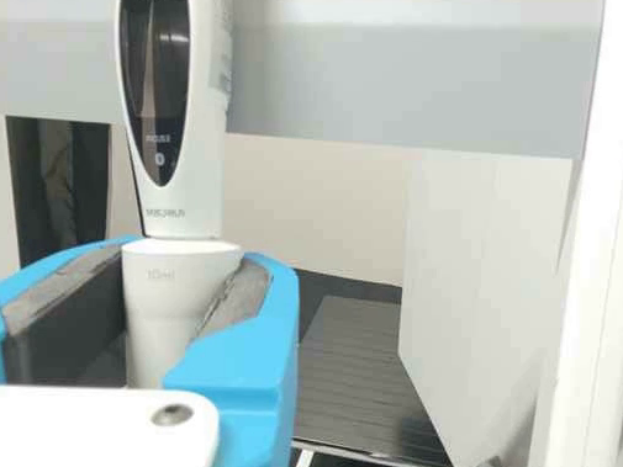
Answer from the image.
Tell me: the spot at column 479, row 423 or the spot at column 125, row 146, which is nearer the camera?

the spot at column 479, row 423

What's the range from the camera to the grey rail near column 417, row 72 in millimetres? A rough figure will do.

169 mm

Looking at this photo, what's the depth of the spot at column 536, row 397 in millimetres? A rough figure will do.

285 mm

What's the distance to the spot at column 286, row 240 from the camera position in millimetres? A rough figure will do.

1128 mm

